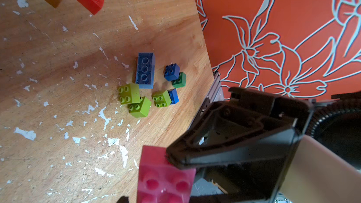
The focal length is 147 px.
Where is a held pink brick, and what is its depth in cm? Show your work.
Location: (164, 174)
Edge pixels: (137, 179), (192, 185)
Apparent size = sqrt((192 - 137)**2 + (185 - 179)**2) = 55 px
Real size ~ 3.4 cm
Depth = focal length * real size / apparent size = 147 * 3.4 / 55 = 9.1 cm
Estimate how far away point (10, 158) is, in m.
0.155
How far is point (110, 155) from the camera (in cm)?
24.7
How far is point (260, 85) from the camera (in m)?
0.692
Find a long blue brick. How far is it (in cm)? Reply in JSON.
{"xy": [145, 70], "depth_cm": 29.7}
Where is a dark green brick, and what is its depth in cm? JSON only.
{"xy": [180, 79], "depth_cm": 38.7}
